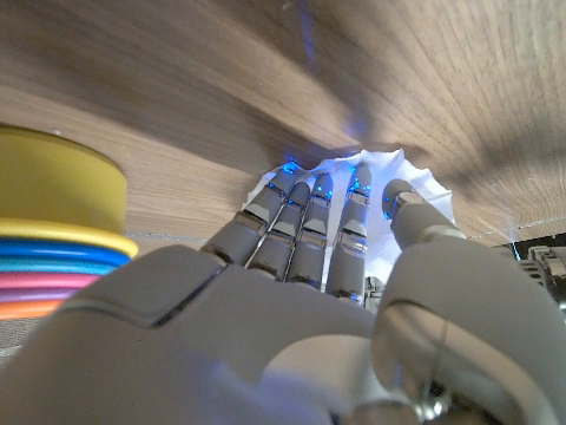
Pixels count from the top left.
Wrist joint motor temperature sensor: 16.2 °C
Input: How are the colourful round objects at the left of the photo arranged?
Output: They are stacked together, with their rims layered closely against one another.
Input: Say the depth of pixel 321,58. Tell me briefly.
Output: Somewhere near 10.2 cm.
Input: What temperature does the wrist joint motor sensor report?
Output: The wrist joint motor sensor reports a temperature of 16.2 °C.
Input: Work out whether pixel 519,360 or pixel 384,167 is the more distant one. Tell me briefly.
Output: Pixel 384,167 is farther.
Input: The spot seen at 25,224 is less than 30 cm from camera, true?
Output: yep
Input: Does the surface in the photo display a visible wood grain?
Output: Yes, it does.
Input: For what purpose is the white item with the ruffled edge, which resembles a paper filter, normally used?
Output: It is normally used to hold coffee grounds while brewed coffee passes through.
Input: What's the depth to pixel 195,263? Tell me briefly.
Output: About 7.1 cm.
